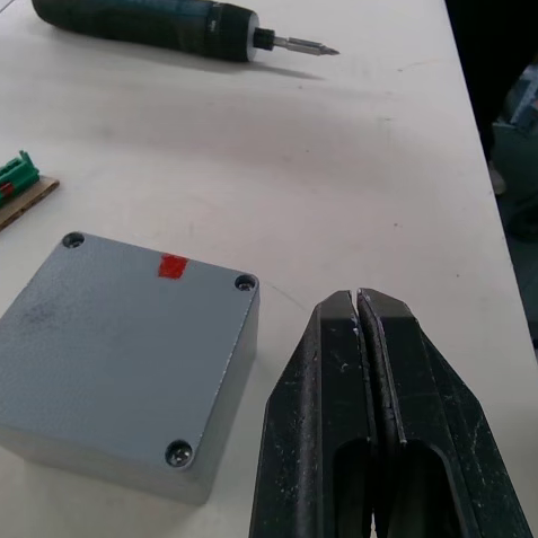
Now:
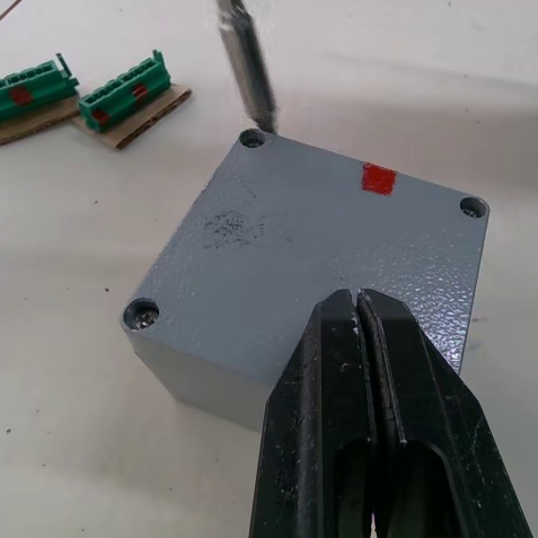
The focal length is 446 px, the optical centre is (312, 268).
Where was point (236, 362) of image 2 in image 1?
[33, 426]
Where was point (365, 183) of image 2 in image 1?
[161, 270]
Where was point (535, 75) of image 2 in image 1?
[368, 146]
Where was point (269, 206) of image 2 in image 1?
[78, 297]
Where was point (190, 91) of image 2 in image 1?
[57, 183]
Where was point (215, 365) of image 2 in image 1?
[17, 431]
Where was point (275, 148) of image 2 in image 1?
[92, 247]
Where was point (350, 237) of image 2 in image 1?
[142, 316]
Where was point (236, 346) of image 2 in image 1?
[35, 414]
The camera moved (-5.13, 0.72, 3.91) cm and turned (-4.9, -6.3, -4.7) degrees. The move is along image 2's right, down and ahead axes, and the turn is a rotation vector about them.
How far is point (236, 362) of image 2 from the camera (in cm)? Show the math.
In image 1: (33, 426)
Lens distortion: small
Corrected for the turn = (33, 426) rotated by (4.9, 6.3, 4.7) degrees = (93, 357)
Parallax in x = 93 - 236 = -143 px
Pixels from centre = 93 - 312 = -219 px
Depth = (focal length × move right - pixels from centre × move ahead) / parallax = (446 × (-5.13) - (-219) × 3.91) / (-143) = (-2287.98 - (-856.29)) / (-143) = -1431.69 / (-143) = 10.0 cm
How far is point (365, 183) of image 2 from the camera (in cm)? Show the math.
In image 1: (161, 270)
Lens distortion: small
Corrected for the turn = (161, 270) rotated by (4.9, 6.3, 4.7) degrees = (215, 222)
Parallax in x = 215 - 365 = -150 px
Pixels from centre = 215 - 312 = -97 px
Depth = (focal length × move right - pixels from centre × move ahead) / parallax = (446 × (-5.13) - (-97) × 3.91) / (-150) = (-2287.98 - (-379.27)) / (-150) = -1908.71 / (-150) = 12.7 cm
